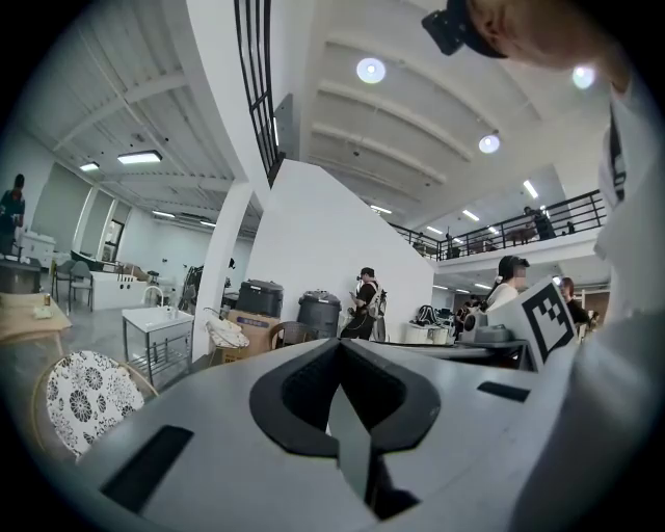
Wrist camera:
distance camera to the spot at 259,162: 1.9m
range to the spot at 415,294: 3.1m
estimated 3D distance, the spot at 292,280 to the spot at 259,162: 1.9m
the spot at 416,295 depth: 3.1m
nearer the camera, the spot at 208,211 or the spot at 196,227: the spot at 208,211
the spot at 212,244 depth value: 1.6m
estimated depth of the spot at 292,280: 2.6m
